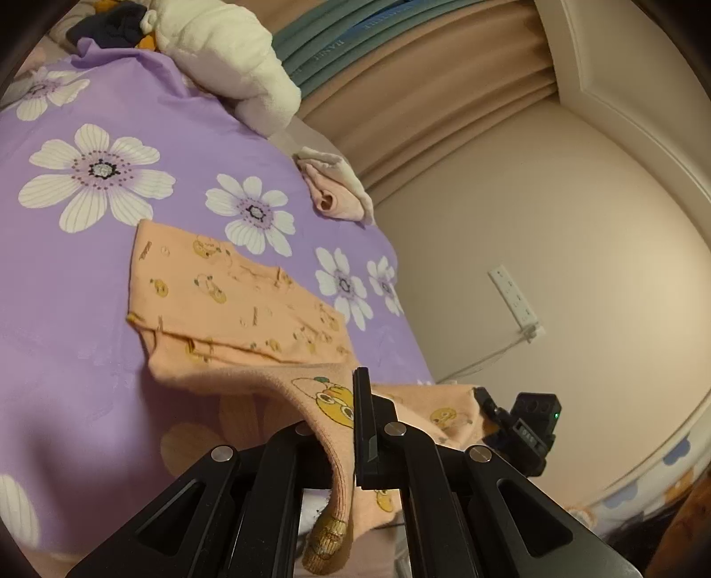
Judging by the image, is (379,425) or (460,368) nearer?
(379,425)

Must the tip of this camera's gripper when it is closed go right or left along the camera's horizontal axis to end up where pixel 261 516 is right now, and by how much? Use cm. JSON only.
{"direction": "left", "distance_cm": 2.1}

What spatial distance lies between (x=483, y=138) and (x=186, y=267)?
1823 mm

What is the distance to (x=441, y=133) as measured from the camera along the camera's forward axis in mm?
1344

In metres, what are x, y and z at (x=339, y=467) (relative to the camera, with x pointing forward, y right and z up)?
(0.069, -0.004, -0.046)

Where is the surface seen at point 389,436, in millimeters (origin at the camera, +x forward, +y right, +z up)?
(78, 11, -41)

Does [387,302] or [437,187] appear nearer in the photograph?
[387,302]

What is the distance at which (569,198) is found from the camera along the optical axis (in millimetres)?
1044

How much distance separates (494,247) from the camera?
1220 mm

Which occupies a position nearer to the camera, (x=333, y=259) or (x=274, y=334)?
(x=274, y=334)

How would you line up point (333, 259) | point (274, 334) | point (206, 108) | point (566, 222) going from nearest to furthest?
point (274, 334) → point (206, 108) → point (333, 259) → point (566, 222)

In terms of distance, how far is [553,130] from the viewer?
1137 millimetres

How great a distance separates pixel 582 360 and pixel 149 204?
145.7 cm

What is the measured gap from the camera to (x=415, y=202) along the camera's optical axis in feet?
5.05

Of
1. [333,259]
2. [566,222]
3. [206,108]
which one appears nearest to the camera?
[206,108]

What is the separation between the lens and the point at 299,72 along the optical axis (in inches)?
36.21

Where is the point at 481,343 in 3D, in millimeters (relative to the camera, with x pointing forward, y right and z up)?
(1144, 574, -172)

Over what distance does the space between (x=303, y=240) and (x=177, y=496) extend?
1.983ft

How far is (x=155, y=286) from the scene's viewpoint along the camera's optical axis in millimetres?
232

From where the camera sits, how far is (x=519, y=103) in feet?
4.02

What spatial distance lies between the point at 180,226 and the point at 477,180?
5.035 ft

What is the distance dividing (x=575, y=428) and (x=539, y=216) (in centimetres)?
103.9

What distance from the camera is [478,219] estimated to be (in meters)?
1.30

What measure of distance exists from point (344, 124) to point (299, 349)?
133.7 cm

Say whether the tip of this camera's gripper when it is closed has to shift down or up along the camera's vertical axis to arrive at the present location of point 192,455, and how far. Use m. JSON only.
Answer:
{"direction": "down", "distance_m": 0.098}

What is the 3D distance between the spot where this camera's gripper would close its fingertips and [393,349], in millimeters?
622

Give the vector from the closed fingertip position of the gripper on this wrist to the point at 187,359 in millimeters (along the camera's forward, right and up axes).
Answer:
(102, -166, -19)
